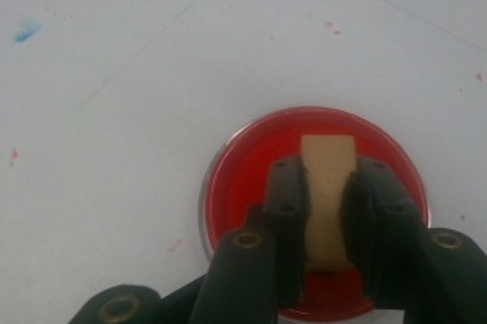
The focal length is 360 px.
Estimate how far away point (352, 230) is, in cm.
9.0
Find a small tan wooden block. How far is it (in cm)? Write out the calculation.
Position in the image: (328, 150)
Edge pixels: (329, 135), (329, 271)
Span in pixels = 271 − 135 = 136 px
True span ≈ 3.6 cm
Depth = focal length × true span ÷ span in pixels = 360 × 3.6 ÷ 136 = 9.5 cm
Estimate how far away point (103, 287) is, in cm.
11.9
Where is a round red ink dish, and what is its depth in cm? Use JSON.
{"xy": [334, 305], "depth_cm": 10.7}
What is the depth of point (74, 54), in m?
0.153
